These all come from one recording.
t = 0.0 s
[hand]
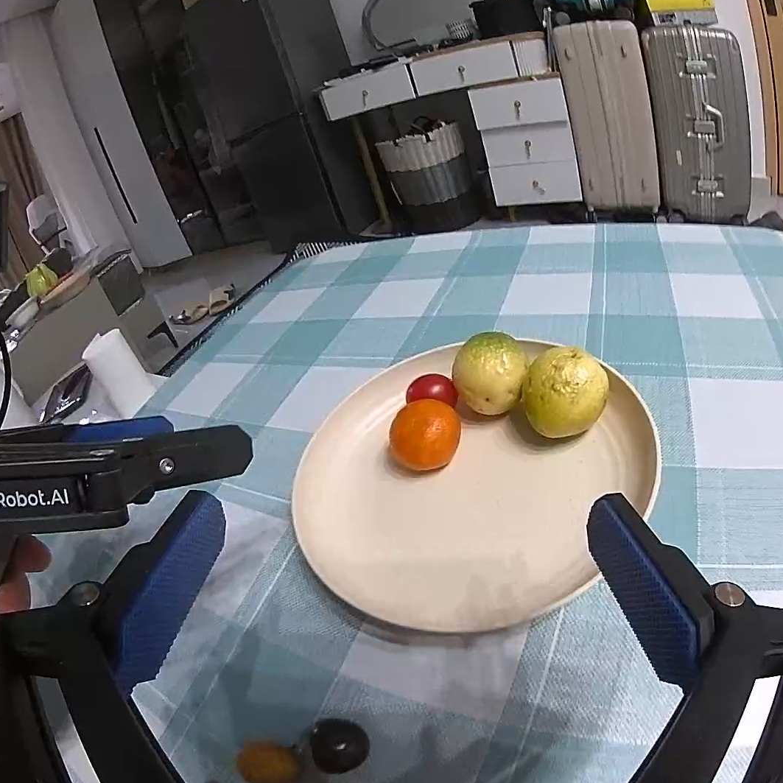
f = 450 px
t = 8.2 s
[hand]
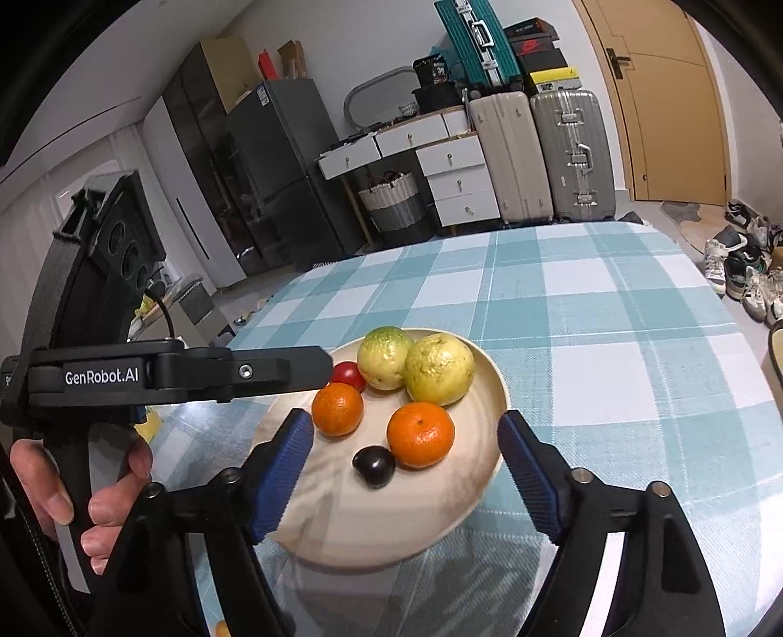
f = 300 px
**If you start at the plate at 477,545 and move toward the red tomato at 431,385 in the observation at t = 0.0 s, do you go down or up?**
Up.

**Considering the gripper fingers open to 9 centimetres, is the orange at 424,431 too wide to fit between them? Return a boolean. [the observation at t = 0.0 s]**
False

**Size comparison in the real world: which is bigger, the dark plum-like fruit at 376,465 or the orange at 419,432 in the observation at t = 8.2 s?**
The orange.

